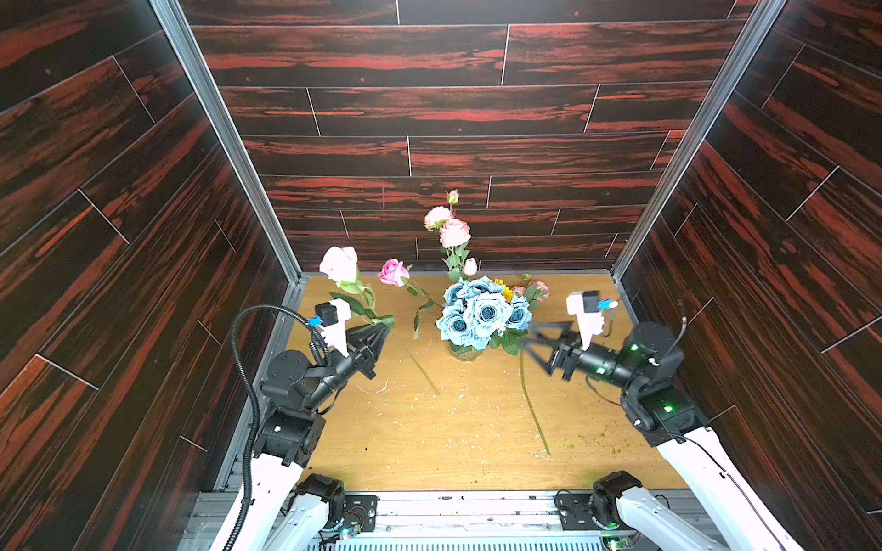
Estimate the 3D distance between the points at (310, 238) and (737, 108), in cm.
119.3
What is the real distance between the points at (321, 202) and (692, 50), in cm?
98.7
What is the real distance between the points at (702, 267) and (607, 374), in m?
0.54
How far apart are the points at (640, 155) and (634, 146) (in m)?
0.04
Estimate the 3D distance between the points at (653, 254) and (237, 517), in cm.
119.2
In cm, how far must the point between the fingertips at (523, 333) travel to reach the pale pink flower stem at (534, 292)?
49.8
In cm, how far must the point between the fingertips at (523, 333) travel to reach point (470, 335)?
10.4
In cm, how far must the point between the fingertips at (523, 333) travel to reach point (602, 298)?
14.7
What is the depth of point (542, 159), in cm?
90.8
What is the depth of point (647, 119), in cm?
83.3
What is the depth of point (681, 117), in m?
0.85
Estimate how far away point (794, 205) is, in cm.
62.2
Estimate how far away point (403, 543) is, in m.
0.99
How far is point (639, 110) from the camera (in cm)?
82.2
